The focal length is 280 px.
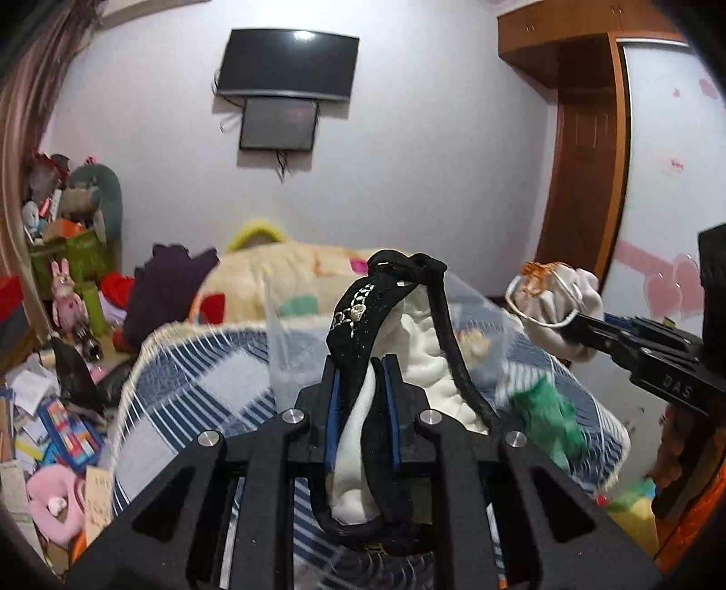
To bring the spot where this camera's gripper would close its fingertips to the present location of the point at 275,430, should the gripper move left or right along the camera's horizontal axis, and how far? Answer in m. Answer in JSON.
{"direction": "left", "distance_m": 0.025}

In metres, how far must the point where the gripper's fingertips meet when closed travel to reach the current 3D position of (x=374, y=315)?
0.035

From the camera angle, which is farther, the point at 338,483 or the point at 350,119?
the point at 350,119

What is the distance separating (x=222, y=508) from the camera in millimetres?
48

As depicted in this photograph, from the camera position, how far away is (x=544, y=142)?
1742 mm

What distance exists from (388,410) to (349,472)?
2.6 cm

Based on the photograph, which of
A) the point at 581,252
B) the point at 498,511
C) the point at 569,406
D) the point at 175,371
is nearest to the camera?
the point at 498,511

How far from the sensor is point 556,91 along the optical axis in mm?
1494

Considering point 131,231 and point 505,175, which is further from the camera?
point 505,175

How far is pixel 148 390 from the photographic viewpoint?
8.88 inches

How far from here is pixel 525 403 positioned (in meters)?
0.239

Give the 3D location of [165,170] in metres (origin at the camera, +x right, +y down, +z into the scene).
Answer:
(-1.093, -0.678, 1.142)

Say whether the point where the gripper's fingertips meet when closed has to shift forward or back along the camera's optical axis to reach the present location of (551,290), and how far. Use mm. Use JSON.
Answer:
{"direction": "forward", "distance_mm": 30}

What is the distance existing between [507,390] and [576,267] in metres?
2.022

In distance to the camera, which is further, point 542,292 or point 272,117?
point 272,117

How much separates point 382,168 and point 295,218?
23.00 inches

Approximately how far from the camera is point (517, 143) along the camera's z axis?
1.684m

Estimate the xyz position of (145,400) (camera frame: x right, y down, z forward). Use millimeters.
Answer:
(-231, 114, 213)

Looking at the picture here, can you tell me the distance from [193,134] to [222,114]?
0.628 ft

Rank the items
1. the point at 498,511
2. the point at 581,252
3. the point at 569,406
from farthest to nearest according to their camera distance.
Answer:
the point at 581,252 → the point at 569,406 → the point at 498,511

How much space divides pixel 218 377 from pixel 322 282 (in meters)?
0.472

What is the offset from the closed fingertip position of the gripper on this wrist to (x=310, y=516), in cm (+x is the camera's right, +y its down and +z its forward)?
(-3.8, 12.8, 2.2)

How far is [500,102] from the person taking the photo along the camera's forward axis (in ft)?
4.935

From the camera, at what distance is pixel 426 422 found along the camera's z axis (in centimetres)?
7.1

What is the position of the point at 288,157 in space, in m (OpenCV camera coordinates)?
(-0.407, -0.737, 1.347)

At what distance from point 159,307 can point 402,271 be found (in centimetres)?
68.2

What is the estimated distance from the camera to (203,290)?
0.633 meters
